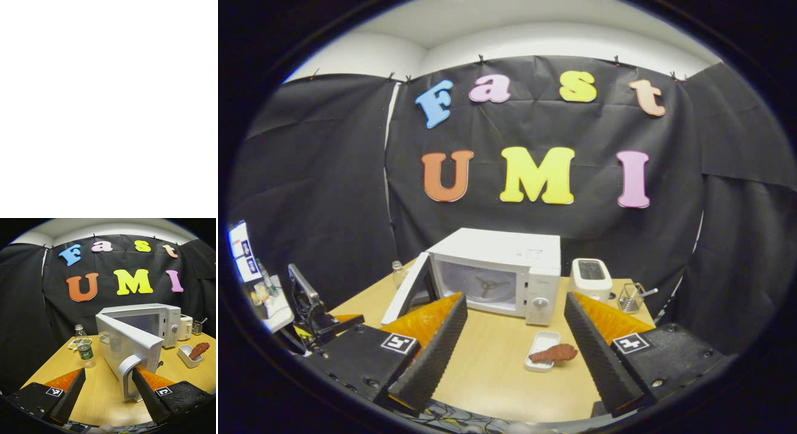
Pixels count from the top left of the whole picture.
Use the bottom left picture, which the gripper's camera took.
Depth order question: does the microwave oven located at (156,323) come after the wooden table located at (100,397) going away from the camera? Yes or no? Yes.
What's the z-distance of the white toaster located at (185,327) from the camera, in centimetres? About 44.0 cm.
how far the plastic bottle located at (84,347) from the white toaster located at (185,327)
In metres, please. About 0.573 m.
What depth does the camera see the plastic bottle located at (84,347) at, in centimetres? About 37.1 cm.
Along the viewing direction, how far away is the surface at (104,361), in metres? About 0.430 m.
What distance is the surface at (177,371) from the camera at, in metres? About 0.264 m.
